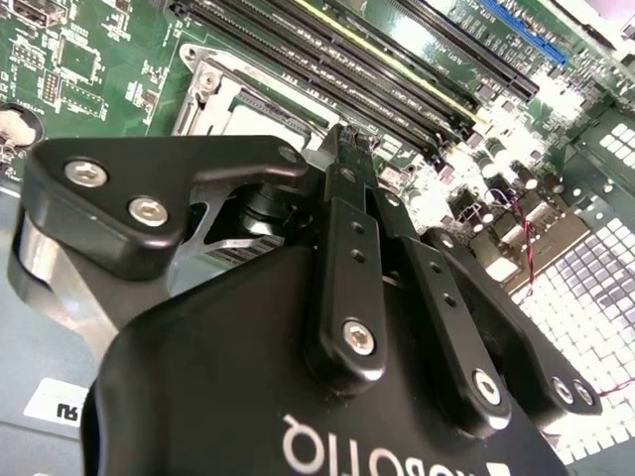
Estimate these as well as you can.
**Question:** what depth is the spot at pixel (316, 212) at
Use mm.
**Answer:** About 115 mm.

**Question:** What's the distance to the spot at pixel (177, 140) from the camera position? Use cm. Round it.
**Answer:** About 10 cm.

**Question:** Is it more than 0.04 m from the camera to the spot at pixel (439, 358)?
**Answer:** Yes.

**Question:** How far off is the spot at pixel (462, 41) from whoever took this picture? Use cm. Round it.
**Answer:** About 17 cm.

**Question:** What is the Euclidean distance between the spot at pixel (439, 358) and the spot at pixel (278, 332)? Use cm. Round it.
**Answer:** About 3 cm.

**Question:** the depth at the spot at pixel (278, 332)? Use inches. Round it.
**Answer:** About 3 in.

